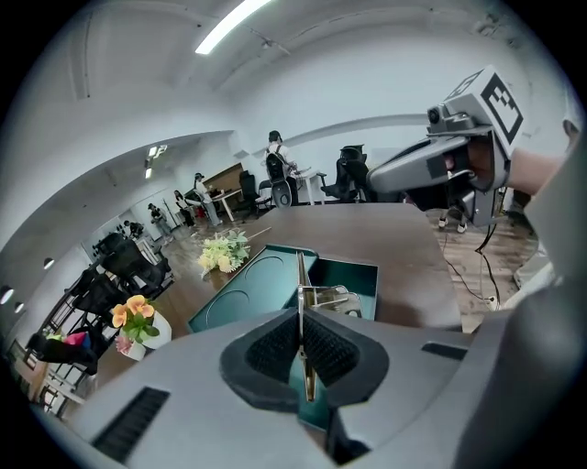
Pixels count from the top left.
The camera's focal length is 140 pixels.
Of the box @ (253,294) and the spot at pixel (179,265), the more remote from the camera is the spot at pixel (179,265).
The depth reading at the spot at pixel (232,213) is 157.9 in.
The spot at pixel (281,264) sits 11.0 in from the camera.
